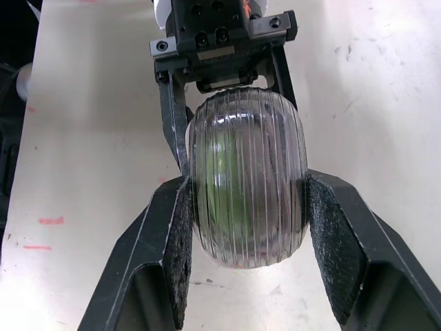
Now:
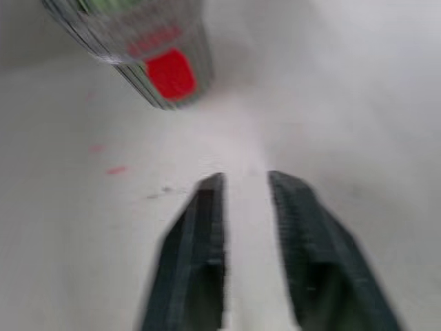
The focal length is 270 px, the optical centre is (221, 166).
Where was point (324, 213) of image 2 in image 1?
on the gripper
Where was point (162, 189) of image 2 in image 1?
[208, 276]
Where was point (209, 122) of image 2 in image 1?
hidden
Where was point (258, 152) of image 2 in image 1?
[290, 270]
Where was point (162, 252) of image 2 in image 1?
on the gripper
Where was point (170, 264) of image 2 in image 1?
on the gripper
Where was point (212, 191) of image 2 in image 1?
on the gripper
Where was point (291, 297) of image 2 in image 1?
on the gripper
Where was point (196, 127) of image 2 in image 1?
hidden
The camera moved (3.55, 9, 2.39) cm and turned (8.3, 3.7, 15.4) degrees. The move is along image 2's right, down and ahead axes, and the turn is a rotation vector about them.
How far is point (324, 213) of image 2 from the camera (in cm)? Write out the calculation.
Same point in image 1: it moves with the camera, so can't triangulate
Depth ≈ 7.0 cm
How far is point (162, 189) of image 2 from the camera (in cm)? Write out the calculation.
Same point in image 1: (208, 276)
Lens distortion: small
Corrected for the turn = (208, 276) rotated by (-8.3, -3.7, -15.4) degrees = (227, 326)
Parallax in y = 326 - 189 = 137 px
Pixels from centre = 326 - 166 = 160 px
Depth = (focal length × move down - pixels from centre × move ahead) / parallax = (270 × 9 - 160 × 2.39) / 137 = (2430 - 382.4) / 137 = 2047.6 / 137 = 14.9 cm
